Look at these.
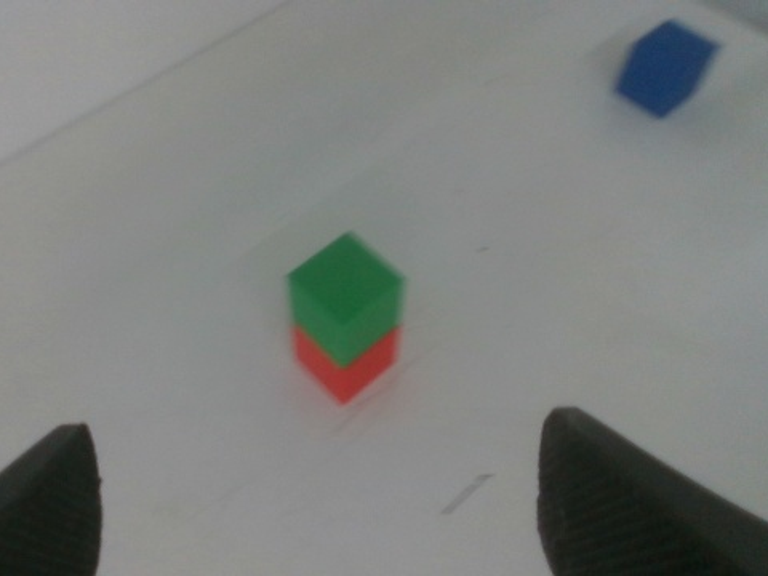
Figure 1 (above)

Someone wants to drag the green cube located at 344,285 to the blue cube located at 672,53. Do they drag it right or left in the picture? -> Right
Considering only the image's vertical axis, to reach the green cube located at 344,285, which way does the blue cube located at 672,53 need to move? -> Down
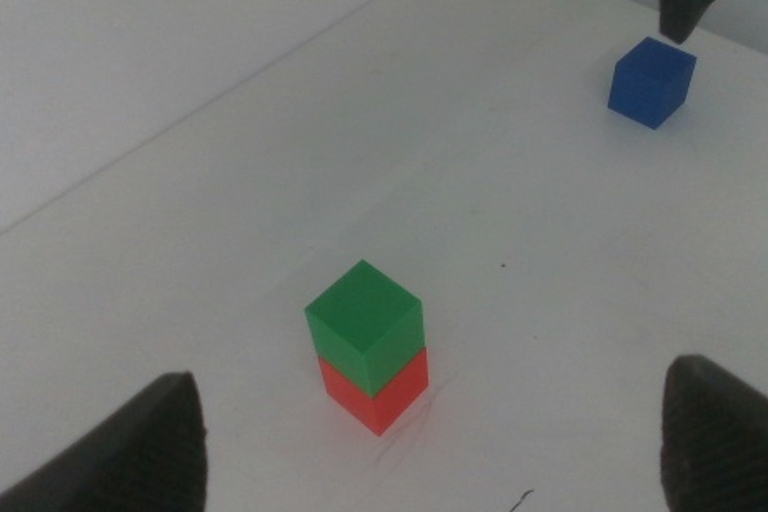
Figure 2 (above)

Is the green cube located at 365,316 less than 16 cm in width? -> Yes
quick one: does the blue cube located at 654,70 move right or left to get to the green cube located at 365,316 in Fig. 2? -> Left
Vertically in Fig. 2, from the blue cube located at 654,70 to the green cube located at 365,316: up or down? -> Down
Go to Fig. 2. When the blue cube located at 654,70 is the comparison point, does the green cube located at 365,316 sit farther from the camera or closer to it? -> Closer
